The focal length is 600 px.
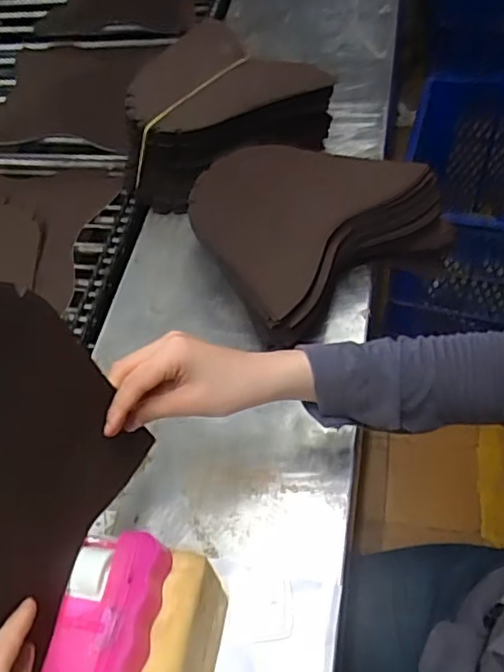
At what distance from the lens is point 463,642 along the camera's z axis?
0.467 meters

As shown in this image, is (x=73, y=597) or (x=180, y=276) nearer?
(x=73, y=597)

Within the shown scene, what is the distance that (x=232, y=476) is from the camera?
0.551m

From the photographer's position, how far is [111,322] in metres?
0.680

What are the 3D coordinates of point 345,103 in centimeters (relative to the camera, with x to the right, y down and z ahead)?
(13.6, -33.5, 88.2)

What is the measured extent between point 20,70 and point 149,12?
1.121 ft

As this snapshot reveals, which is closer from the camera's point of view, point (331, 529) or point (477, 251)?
point (331, 529)

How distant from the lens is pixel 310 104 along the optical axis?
75.7cm

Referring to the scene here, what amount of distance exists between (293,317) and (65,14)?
103.2 cm

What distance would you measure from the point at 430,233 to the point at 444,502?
755 mm

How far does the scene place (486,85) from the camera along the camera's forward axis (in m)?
1.475

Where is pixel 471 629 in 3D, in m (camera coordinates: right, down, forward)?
(0.178, 0.239, 0.472)

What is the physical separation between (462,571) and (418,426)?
210 mm

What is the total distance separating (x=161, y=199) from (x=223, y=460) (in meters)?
0.370

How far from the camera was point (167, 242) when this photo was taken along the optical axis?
0.751 m

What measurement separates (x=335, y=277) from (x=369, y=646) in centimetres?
39.1

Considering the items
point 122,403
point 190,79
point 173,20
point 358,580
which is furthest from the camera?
point 173,20

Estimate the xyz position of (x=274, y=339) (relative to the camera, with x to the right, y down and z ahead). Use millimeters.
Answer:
(22, 4, 591)

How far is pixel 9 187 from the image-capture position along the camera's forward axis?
2.734 ft

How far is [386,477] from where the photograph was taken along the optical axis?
4.076ft

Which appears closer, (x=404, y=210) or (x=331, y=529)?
(x=331, y=529)

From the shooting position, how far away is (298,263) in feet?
2.184

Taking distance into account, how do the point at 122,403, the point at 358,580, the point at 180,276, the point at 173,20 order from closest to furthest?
1. the point at 122,403
2. the point at 358,580
3. the point at 180,276
4. the point at 173,20
